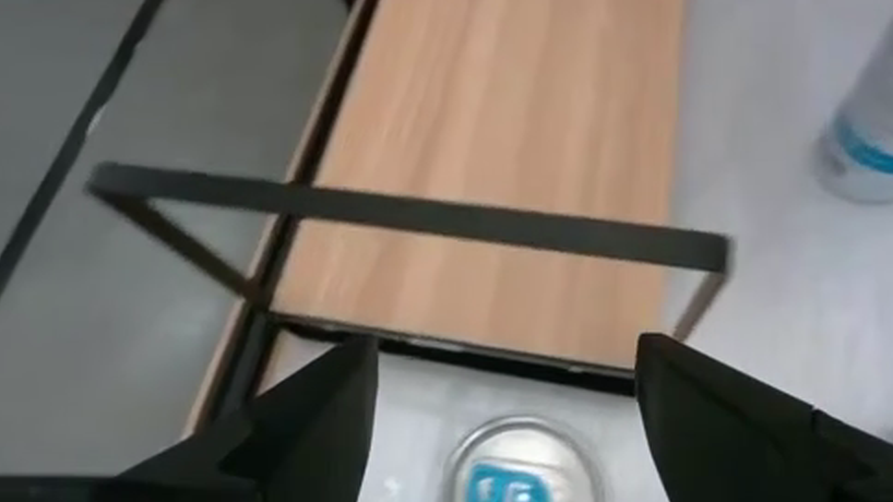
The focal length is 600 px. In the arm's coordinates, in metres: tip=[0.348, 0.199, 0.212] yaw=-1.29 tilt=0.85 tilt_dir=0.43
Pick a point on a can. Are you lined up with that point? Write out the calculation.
Can: pixel (521, 491)
Where the gripper would land if lowered straight down: (528, 441)
Offset right in the picture: about -0.003 m
Offset up in the picture: about -0.014 m
Picture right, in the arm's axes = (cos(yaw), sin(yaw)) = (cos(-1.29), sin(-1.29)) = (0.277, -0.961)
Picture up, in the arm's axes = (-sin(yaw), cos(yaw)) = (0.961, 0.277)
Move = offset right * picture right + offset up * picture up = -0.003 * (0.277, -0.961) + (-0.014) * (0.961, 0.277) = (-0.014, -0.001) m
New position = tip + move = (0.348, 0.199) + (-0.014, -0.001) = (0.334, 0.198) m
Length of the move = sqrt((-0.014)^2 + (-0.001)^2) = 0.014 m
Lined up (within 0.02 m)? 0.014 < 0.02, so yes
